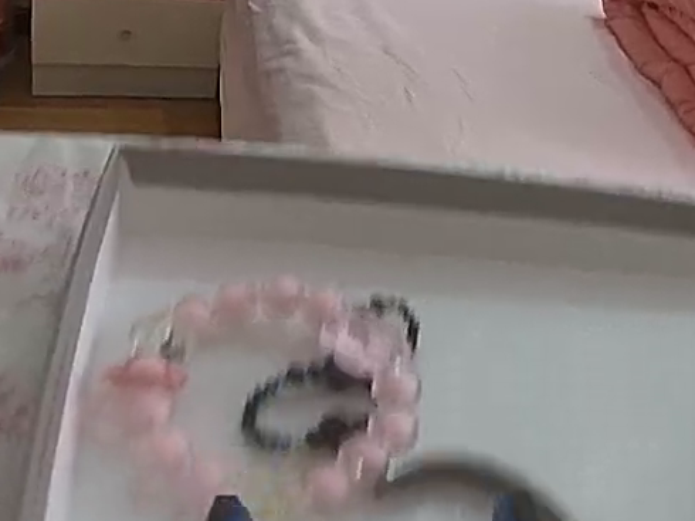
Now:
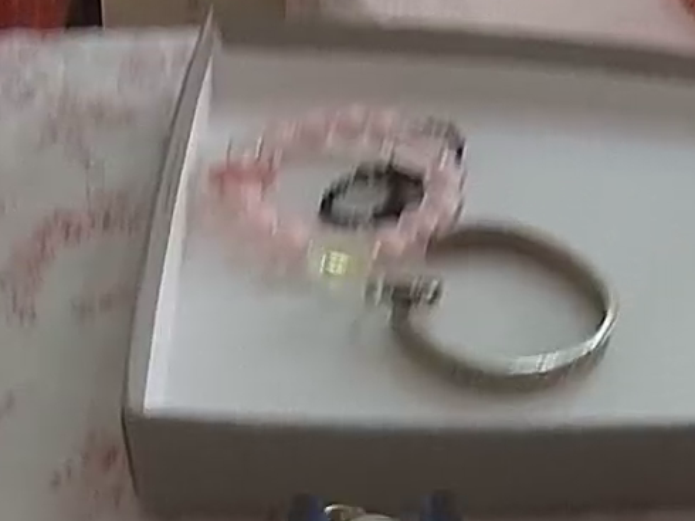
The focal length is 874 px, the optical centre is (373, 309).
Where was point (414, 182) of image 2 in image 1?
[359, 389]
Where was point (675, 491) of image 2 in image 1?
out of view
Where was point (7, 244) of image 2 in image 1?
out of view
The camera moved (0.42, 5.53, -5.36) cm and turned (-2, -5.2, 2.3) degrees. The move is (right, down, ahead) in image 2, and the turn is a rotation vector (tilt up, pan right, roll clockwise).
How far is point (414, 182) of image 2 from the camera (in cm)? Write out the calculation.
Same point in image 1: (359, 389)
Lens distortion: small
Corrected for the turn = (359, 389) rotated by (2, 5.2, -2.3) degrees = (441, 357)
Disparity in y = 357 - 182 = 175 px
Pixels from centre = 357 - 309 = 48 px
Depth = (focal length · move down - pixels from centre · move ahead) / disparity = (874 · 5.53 - 48 · (-5.36)) / 175 = (4833.22 - (-257.28)) / 175 = 5090.5 / 175 = 29.1 cm
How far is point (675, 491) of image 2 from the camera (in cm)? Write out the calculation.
Same point in image 1: out of view, so can't triangulate
Depth by eye ≈ 20.0 cm
